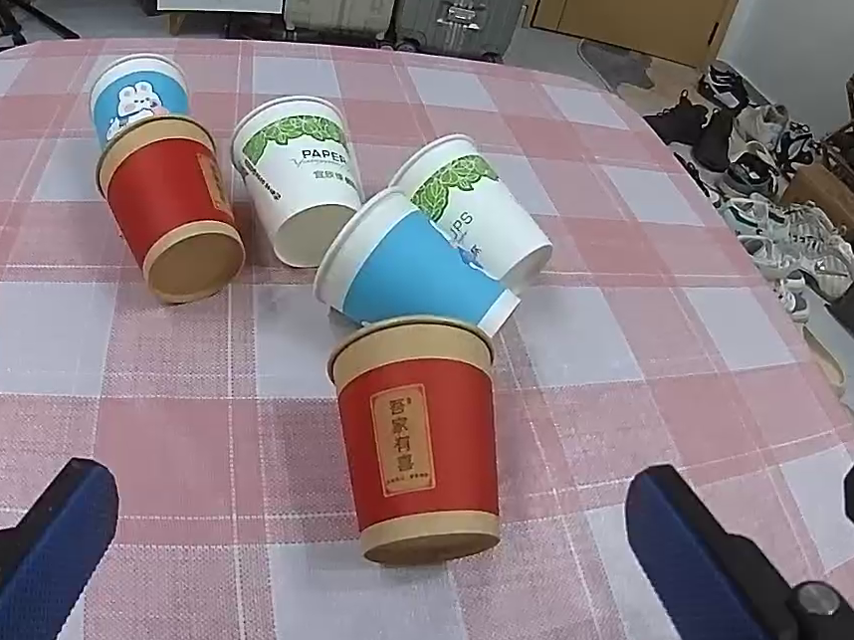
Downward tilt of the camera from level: 45 degrees
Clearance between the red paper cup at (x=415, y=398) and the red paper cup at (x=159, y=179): 8.6 centimetres
